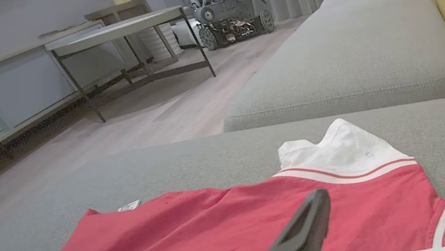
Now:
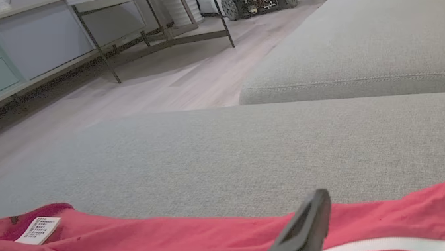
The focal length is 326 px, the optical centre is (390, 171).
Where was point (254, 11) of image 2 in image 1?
[232, 39]
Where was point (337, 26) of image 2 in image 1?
[311, 49]
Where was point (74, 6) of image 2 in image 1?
[53, 51]
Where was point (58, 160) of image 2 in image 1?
[55, 201]
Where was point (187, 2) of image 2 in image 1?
[165, 37]
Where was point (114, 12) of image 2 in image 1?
[93, 53]
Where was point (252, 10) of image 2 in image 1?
[231, 39]
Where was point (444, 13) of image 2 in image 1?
[411, 28]
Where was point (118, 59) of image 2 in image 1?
[101, 98]
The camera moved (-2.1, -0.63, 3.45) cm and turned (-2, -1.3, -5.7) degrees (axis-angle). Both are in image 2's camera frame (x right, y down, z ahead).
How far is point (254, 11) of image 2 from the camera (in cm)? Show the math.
Match in image 1: (232, 39)
Lens distortion: small
Corrected for the turn = (232, 39) rotated by (2, 1.3, 5.7) degrees = (253, 12)
Disparity in x = 253 − 254 = -1 px, too small to triangulate
Depth by eye ≈ 297.8 cm
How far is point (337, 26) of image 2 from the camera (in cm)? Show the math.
Match in image 1: (311, 49)
Lens distortion: small
Corrected for the turn = (311, 49) rotated by (2, 1.3, 5.7) degrees = (331, 30)
Disparity in x = 331 − 337 = -6 px, too small to triangulate
Depth by eye ≈ 81.8 cm
